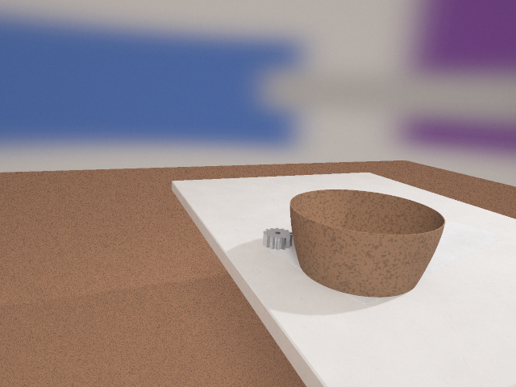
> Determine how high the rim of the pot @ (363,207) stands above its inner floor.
9.6 cm.
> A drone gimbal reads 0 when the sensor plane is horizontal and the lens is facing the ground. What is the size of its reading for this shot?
75°.
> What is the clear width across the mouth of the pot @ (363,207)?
22.1 cm.
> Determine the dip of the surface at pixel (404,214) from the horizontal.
81°.
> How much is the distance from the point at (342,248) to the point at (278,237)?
17.6 cm.
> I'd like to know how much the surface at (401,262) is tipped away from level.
78°.
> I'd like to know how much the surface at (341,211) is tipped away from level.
79°.
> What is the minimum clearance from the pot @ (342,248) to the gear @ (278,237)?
2.1 cm.
